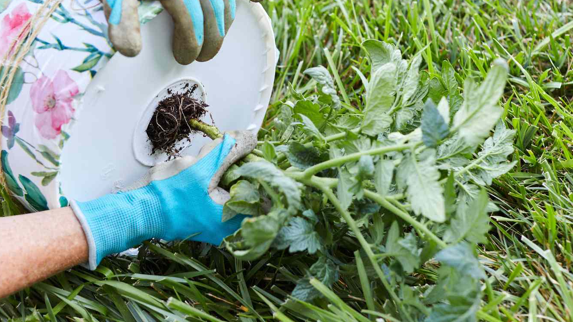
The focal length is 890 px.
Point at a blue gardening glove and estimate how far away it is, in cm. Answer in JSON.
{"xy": [167, 201], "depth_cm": 98.0}
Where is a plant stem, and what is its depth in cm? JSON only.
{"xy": [361, 242], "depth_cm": 87.4}
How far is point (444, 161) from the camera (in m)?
0.928
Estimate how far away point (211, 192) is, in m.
0.983
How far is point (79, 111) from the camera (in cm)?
91.4
